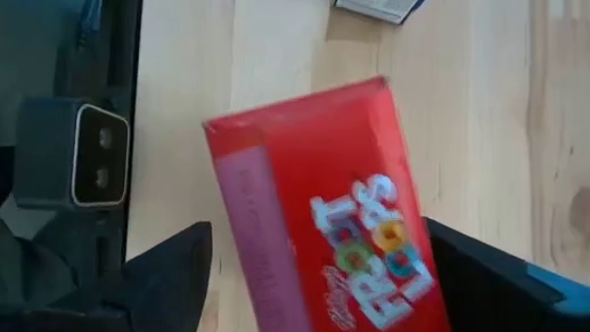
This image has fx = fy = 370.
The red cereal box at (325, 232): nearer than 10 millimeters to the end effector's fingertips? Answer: No
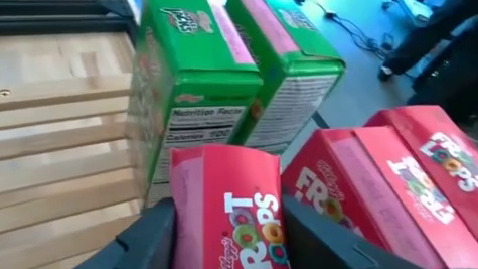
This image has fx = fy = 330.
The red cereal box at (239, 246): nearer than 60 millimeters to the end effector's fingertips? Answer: Yes
